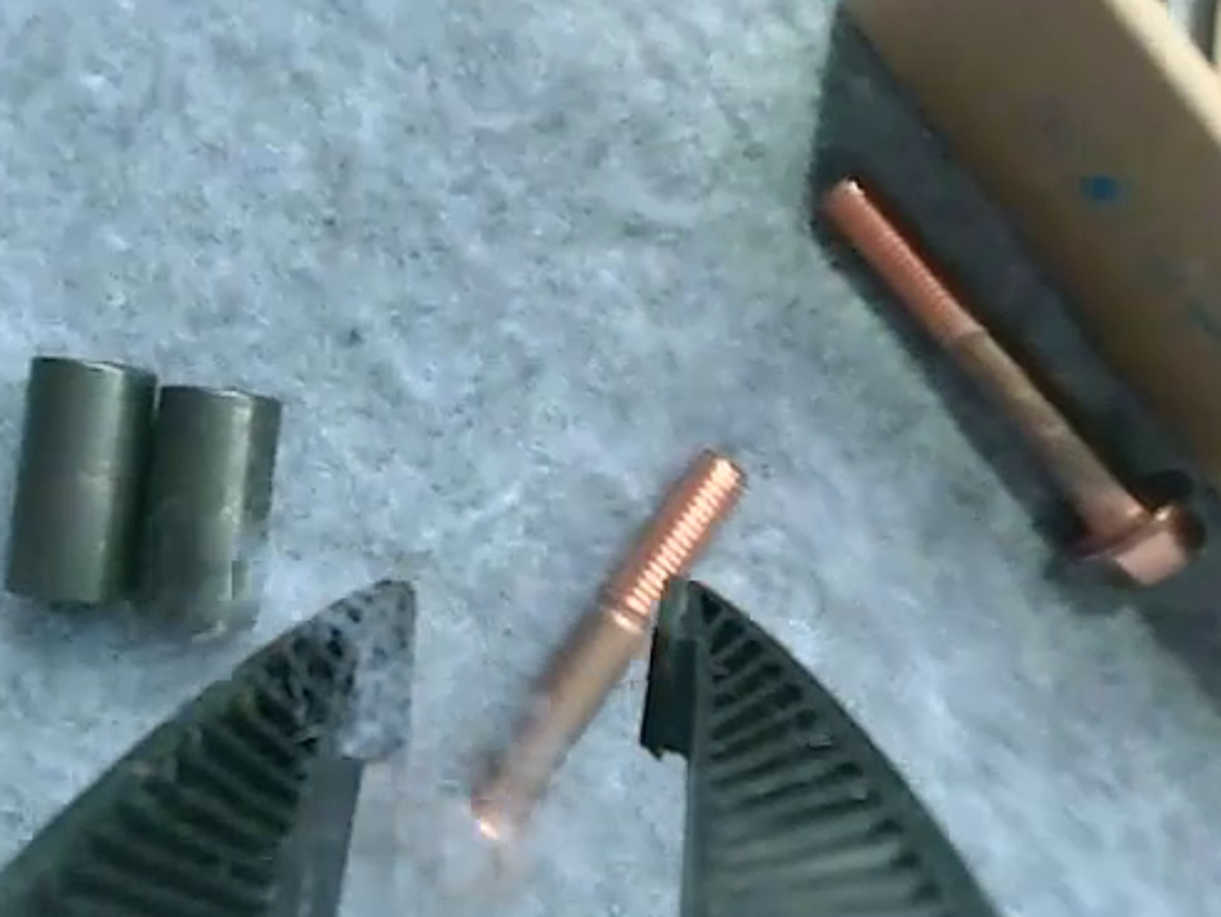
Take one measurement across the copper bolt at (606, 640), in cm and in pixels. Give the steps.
Physical size ~ 6.6 cm
Edges: (478, 825), (732, 459)
Size in the image = sqrt((732 - 478)**2 + (825 - 459)**2) = 446 px
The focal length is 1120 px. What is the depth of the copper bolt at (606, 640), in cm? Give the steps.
Distance from the camera = focal length * physical size / size in the image = 1120 * 6.6 / 446 = 16.6 cm
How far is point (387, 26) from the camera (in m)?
0.18
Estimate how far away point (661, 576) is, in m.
0.17
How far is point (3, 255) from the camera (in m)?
0.17
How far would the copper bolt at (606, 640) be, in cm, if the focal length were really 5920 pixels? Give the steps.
Distance from the camera = focal length * physical size / size in the image = 5920 * 6.6 / 446 = 87.6 cm
